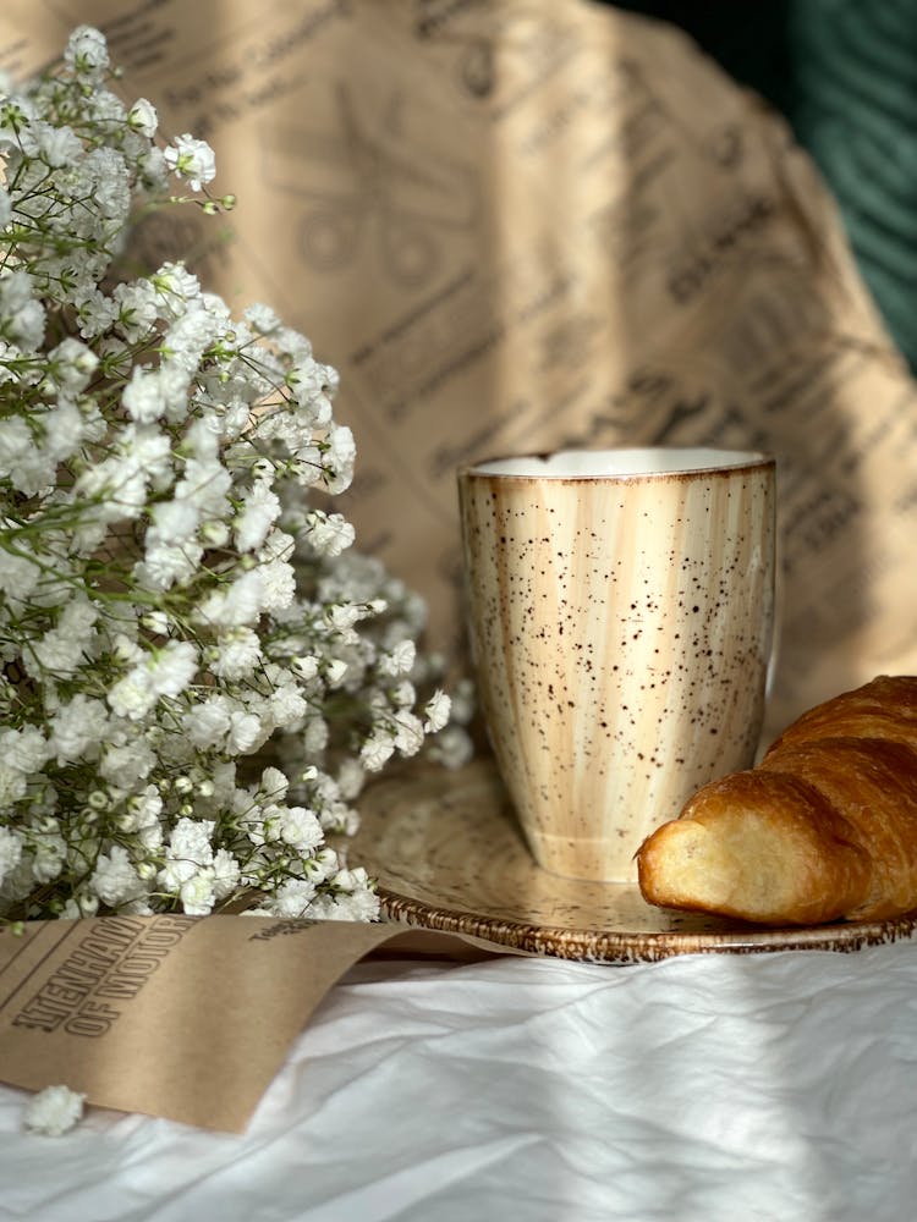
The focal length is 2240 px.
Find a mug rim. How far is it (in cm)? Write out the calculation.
Pixel: (643, 471)
Opposite edges: (457, 468), (775, 458)
Size in the image = sqrt((775 - 457)^2 + (468 - 458)^2) = 318 px
Real size ≈ 8.2 cm
Depth = focal length * real size / size in the image = 2240 * 8.2 / 318 = 57.8 cm
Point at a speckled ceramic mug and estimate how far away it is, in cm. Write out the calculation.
Pixel: (616, 636)
Opposite edges: (591, 878), (638, 452)
Size in the image = sqrt((638 - 591)^2 + (878 - 452)^2) = 429 px
Real size ≈ 10.6 cm
Depth = focal length * real size / size in the image = 2240 * 10.6 / 429 = 55.3 cm
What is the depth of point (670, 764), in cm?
55.9
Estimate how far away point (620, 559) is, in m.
0.542
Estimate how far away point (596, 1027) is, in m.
0.474
